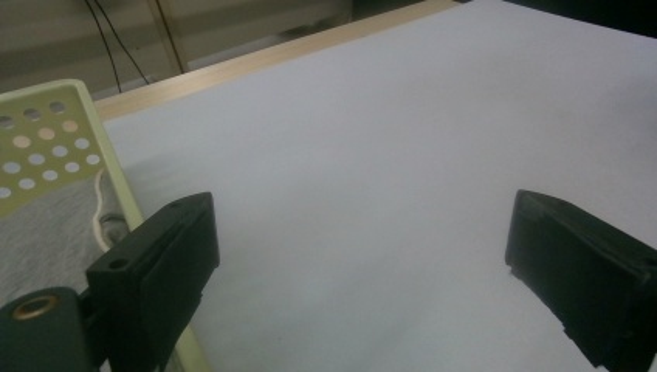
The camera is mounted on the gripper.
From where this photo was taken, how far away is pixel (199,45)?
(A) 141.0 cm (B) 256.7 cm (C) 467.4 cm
(A) 141.0 cm

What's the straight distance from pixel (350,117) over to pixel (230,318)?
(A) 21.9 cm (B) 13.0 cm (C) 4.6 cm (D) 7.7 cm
(A) 21.9 cm

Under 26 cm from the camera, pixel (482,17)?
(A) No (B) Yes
(A) No

